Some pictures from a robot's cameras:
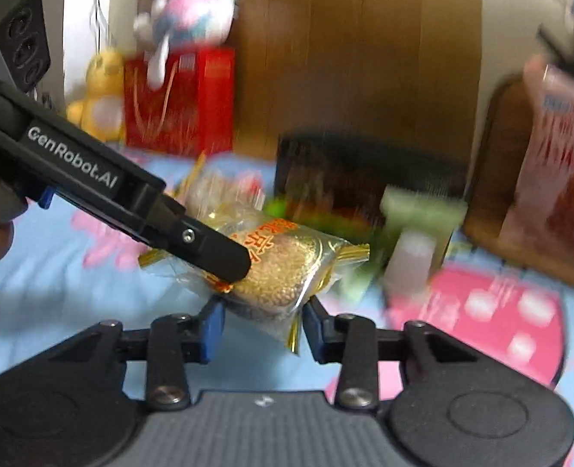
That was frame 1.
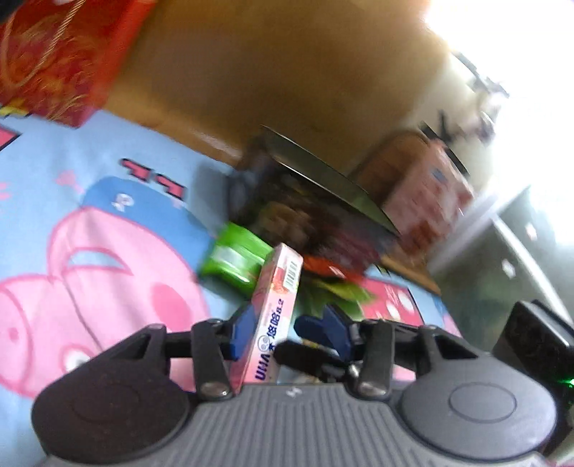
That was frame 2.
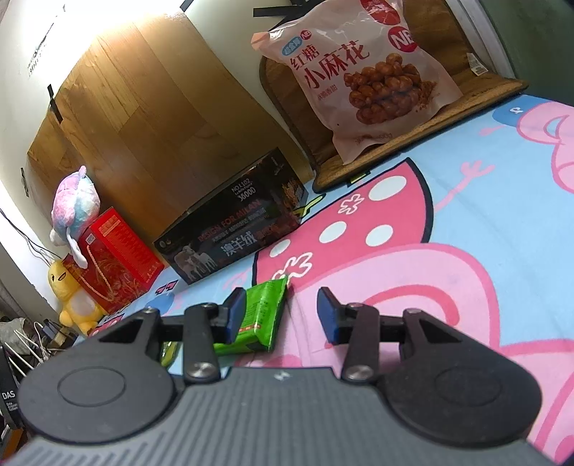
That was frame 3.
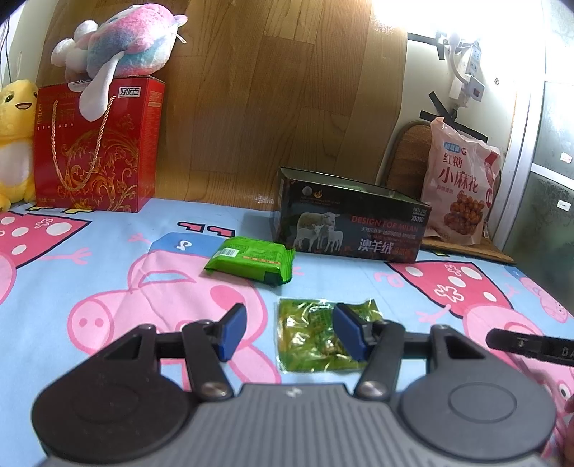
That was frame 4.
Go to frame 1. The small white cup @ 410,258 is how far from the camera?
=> Its depth is about 22.0 cm.
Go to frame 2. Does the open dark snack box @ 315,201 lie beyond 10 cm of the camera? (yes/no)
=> yes
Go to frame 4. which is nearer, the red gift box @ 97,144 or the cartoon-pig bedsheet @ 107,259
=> The cartoon-pig bedsheet, by the look of it.
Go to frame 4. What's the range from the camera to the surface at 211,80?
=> Looks like 36.8 cm.
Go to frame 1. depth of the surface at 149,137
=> I'd estimate 55.5 cm.
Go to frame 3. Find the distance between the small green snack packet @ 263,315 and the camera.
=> Somewhere near 17.5 cm.
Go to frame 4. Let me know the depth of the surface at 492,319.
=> 24.3 cm from the camera.
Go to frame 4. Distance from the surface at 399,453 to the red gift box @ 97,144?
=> Roughly 40.1 cm in a straight line.
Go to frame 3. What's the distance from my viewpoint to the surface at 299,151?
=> 46.5 cm from the camera.
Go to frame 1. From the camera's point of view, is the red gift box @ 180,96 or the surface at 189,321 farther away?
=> That's the red gift box @ 180,96.
